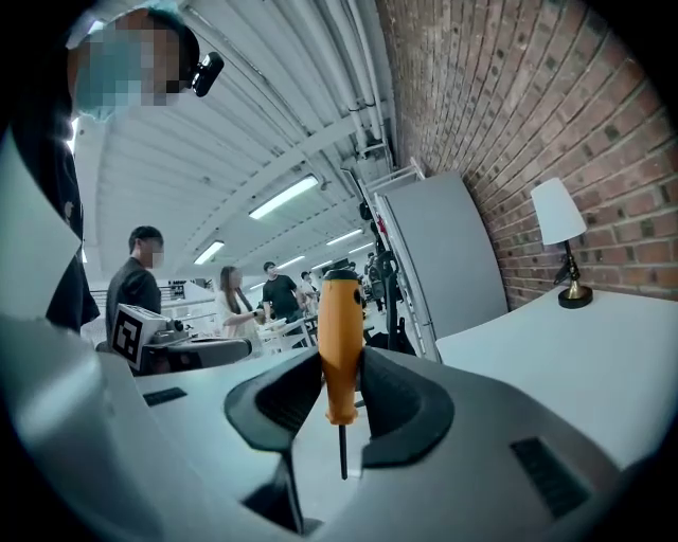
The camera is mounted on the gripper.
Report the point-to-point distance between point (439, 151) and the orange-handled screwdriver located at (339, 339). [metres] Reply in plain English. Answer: The orange-handled screwdriver located at (339, 339) lies at a distance from point (439, 151) of about 1.5 m.
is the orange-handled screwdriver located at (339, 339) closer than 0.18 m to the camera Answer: Yes.
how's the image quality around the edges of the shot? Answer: it's a fisheye view, so the edges are curved and fade into black corners.
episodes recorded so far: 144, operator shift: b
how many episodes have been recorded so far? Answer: 144 episodes have been recorded so far.
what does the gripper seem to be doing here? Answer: holding a screwdriver
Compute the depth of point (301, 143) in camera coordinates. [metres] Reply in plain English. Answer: Point (301, 143) sits 1.7 m from the camera.
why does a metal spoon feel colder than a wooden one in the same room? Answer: metal conducts heat away from your hand faster than wood does.
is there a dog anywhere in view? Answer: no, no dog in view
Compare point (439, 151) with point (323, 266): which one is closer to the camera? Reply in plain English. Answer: Checking point (439, 151) against point (323, 266), the one with less depth is point (439, 151).
